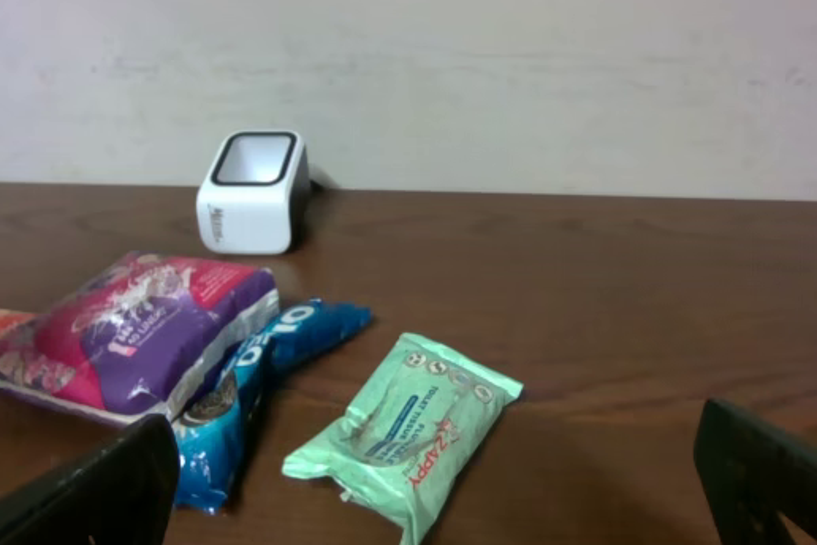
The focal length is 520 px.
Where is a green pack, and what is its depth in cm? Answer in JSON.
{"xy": [393, 450], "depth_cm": 25.7}
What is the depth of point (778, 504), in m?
0.074
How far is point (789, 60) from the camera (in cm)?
50.6
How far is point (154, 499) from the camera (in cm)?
8.5
